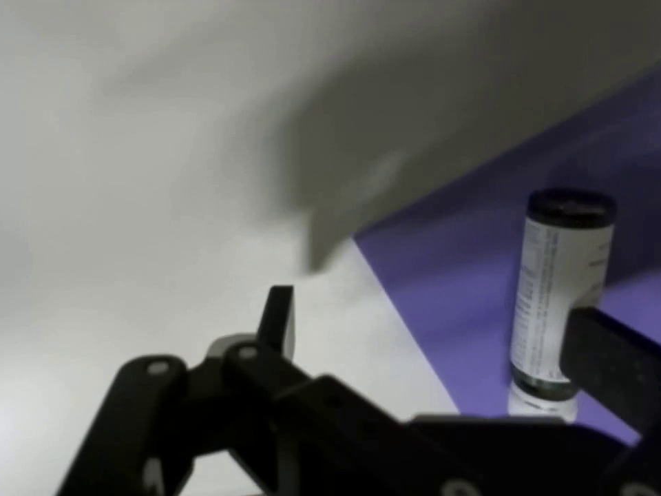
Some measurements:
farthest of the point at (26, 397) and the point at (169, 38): point at (26, 397)
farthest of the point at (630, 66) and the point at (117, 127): point at (117, 127)
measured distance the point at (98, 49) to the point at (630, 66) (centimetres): 16.4
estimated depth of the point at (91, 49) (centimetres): 16.5
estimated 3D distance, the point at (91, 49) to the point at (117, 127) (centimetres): 2.5
